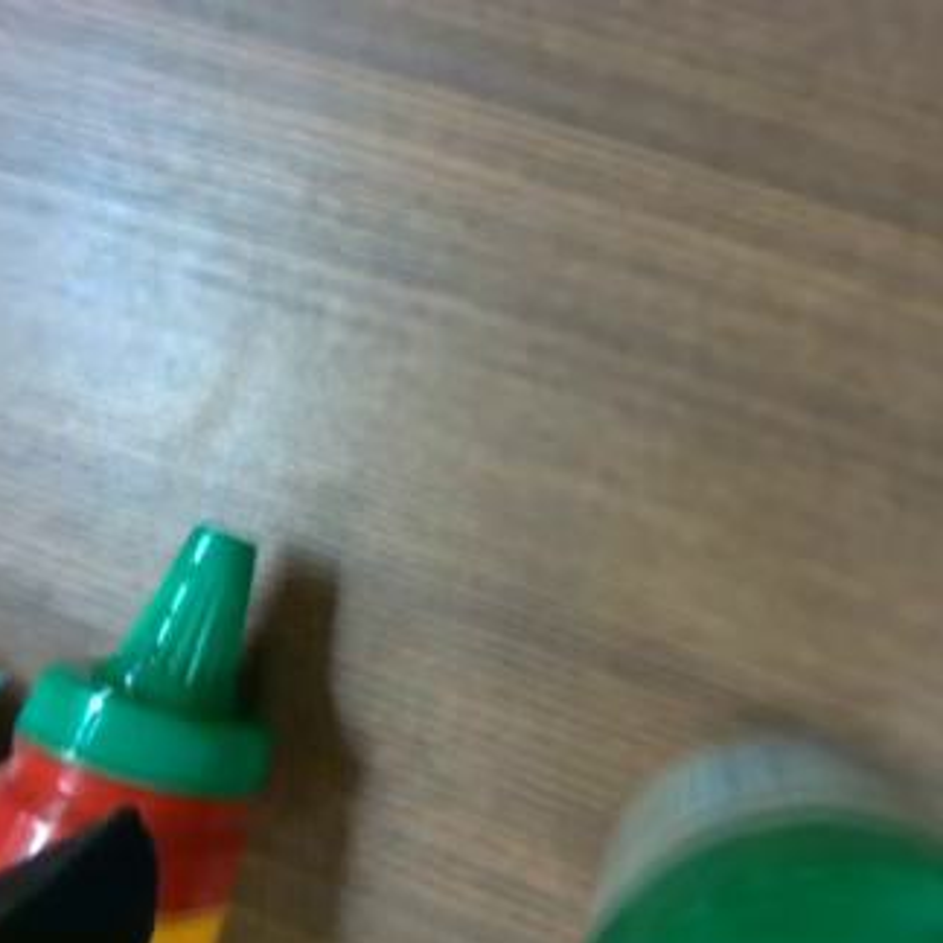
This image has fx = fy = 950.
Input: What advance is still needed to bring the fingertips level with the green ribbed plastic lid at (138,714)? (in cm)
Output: For the fingertips to be even with the green ribbed plastic lid at (138,714), the arm must advance 5.5 cm.
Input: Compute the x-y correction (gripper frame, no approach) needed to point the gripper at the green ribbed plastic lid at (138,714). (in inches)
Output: In the gripper's own frame, pointing the fingers straight at the green ribbed plastic lid at (138,714) calls for a shift of 3.1 in left and 0.9 in down.
